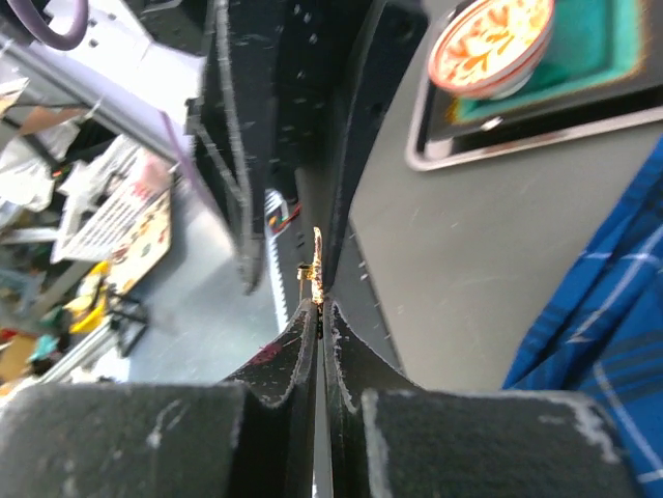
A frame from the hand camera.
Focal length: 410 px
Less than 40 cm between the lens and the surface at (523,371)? yes
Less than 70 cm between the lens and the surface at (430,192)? yes
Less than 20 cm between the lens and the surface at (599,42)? no
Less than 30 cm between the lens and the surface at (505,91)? no
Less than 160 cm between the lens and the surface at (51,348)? no
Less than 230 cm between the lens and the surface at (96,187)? yes
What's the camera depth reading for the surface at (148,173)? 84.1 cm
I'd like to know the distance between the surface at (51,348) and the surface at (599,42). 386.6 cm
